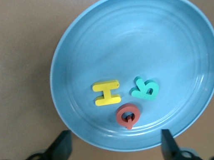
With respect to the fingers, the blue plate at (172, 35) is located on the right.
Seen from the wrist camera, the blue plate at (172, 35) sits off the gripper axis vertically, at 101 millimetres up.
